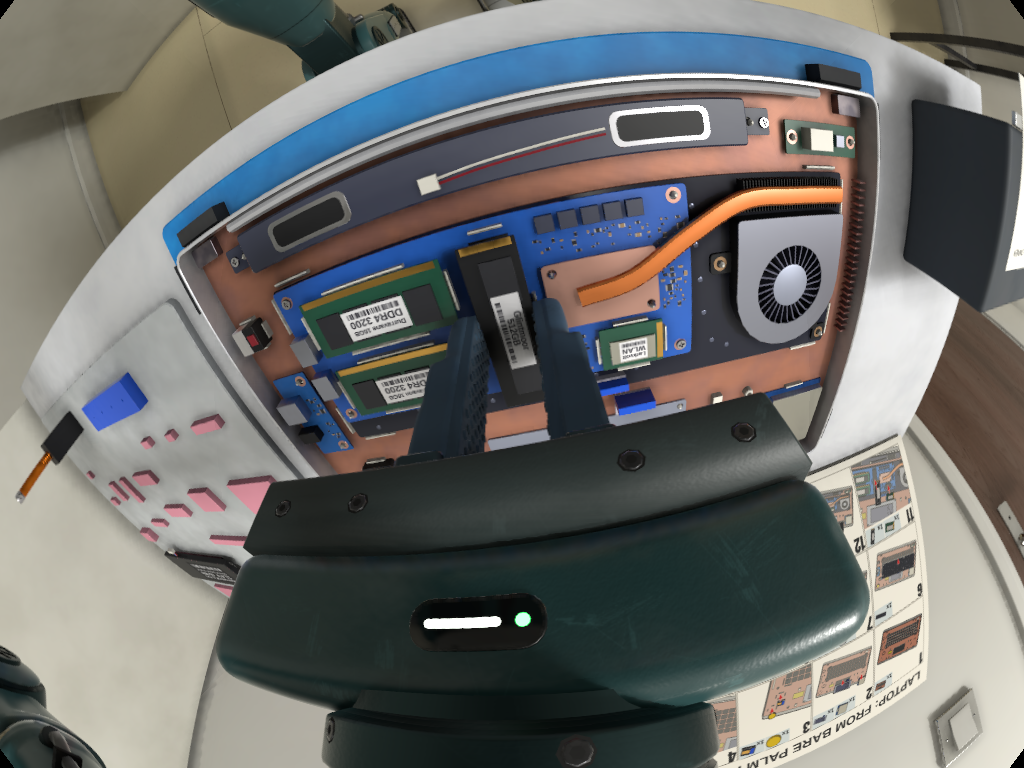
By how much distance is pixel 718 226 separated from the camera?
0.447 ft

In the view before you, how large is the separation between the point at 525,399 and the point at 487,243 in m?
0.073

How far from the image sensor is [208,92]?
57.9 cm

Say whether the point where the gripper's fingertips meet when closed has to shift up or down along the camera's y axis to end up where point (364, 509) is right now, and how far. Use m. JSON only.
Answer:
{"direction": "down", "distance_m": 0.045}

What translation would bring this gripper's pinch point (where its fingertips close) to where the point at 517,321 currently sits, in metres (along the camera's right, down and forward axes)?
(0.003, -0.002, -0.006)

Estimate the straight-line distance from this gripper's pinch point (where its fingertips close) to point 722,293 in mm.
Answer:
102

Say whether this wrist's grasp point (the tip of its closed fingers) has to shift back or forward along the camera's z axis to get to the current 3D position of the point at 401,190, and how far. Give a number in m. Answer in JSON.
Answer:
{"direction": "back", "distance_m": 0.029}

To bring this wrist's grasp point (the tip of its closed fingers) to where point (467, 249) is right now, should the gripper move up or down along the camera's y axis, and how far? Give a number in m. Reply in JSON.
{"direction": "up", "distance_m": 0.026}

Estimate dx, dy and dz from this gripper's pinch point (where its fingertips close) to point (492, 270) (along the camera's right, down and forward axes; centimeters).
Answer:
(-0.6, -1.9, -1.9)

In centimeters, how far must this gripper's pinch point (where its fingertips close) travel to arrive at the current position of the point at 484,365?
2.1

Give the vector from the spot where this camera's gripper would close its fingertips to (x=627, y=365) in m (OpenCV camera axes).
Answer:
(0.055, 0.013, 0.022)

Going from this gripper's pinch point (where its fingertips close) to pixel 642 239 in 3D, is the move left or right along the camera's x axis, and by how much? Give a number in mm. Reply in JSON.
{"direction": "right", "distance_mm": 53}

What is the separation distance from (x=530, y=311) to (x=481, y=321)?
0.064ft

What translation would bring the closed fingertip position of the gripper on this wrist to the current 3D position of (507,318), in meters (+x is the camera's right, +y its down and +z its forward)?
(-0.001, -0.003, -0.007)

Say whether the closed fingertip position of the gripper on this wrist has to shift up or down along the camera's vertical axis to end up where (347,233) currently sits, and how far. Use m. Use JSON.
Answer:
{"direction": "up", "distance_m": 0.041}

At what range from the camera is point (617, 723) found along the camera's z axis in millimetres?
27

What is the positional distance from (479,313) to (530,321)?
0.79 inches

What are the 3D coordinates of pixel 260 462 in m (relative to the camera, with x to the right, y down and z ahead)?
(-0.191, 0.060, 0.239)

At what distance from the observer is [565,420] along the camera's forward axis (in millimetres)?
88

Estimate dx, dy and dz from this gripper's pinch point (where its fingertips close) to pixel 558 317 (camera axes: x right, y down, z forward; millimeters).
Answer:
(17, -1, -23)
